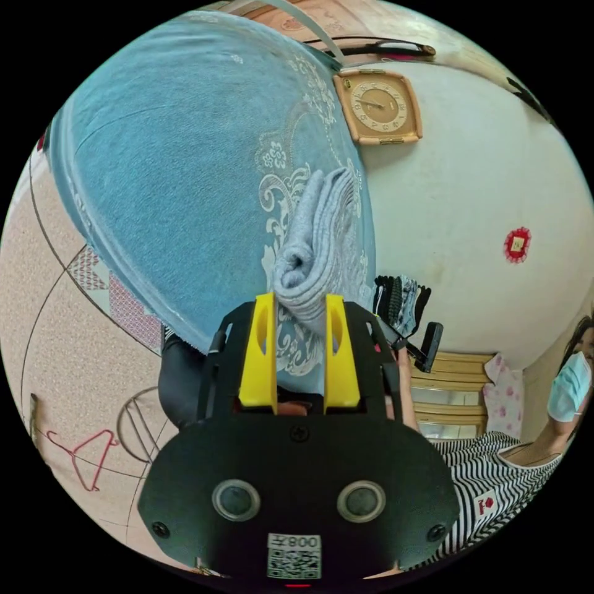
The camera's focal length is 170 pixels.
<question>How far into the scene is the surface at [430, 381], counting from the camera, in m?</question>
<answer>1.708 m</answer>
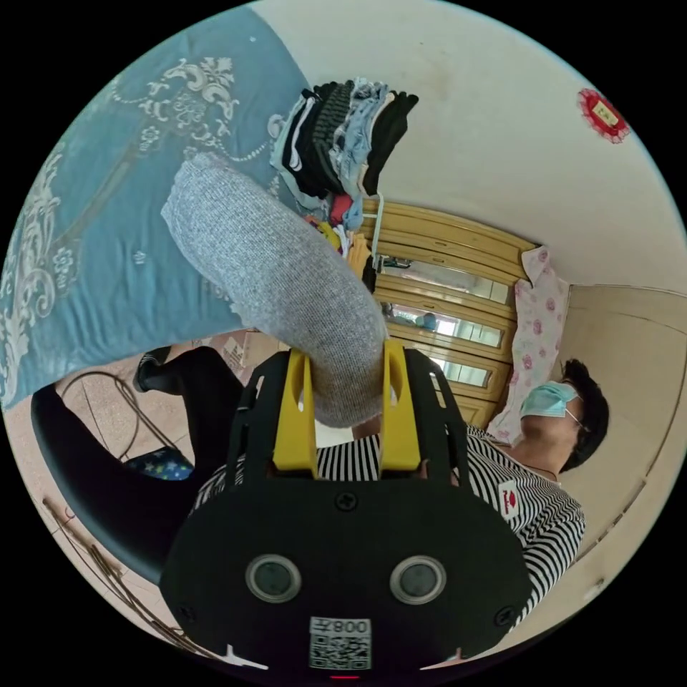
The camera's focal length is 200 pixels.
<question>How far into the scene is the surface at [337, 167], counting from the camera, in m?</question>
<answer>0.616 m</answer>
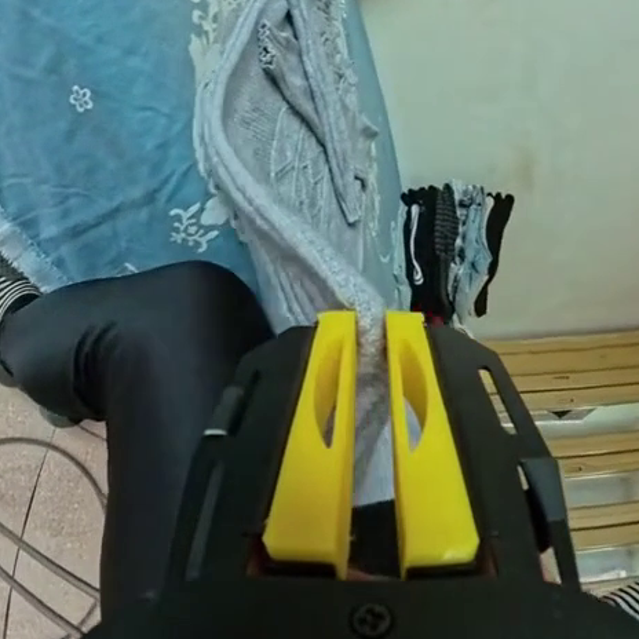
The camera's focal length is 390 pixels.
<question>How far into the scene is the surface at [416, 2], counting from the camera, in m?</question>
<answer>1.043 m</answer>
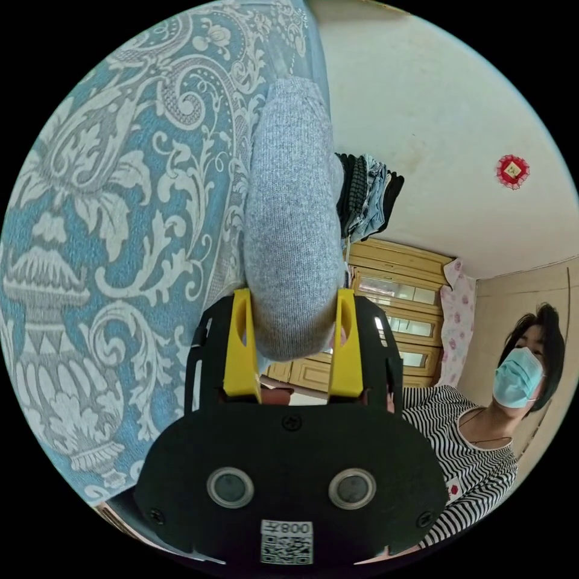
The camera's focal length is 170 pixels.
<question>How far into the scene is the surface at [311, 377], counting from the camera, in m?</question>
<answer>2.103 m</answer>
